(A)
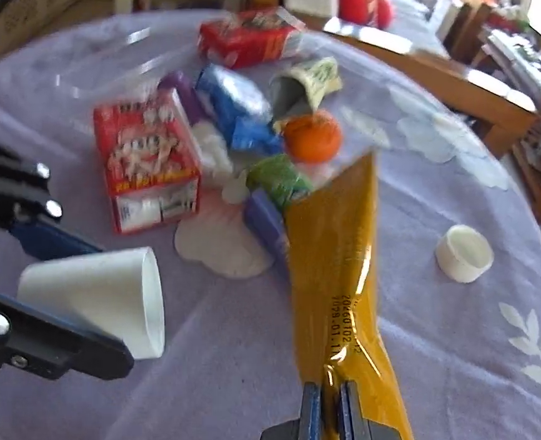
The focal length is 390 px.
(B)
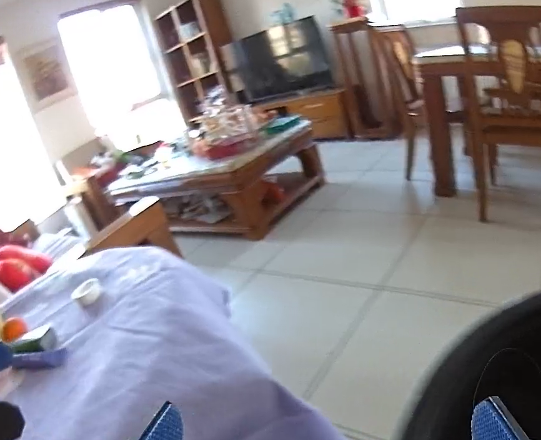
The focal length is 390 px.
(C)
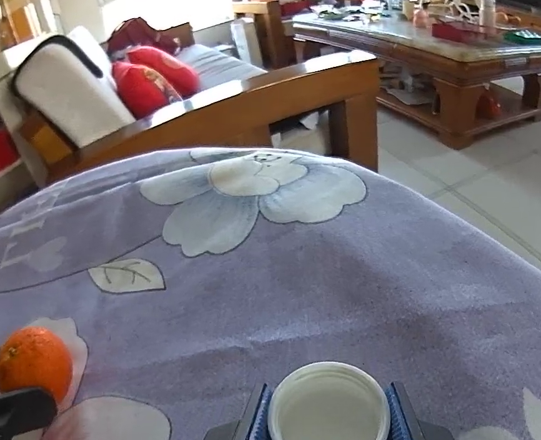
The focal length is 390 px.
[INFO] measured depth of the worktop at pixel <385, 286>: 14.4cm.
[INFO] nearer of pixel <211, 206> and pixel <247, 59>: Pixel <211, 206>.
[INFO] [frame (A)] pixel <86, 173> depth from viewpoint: 19.9cm.
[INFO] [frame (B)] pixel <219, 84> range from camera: 411.8cm.
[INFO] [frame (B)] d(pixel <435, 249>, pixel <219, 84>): 332.6cm.
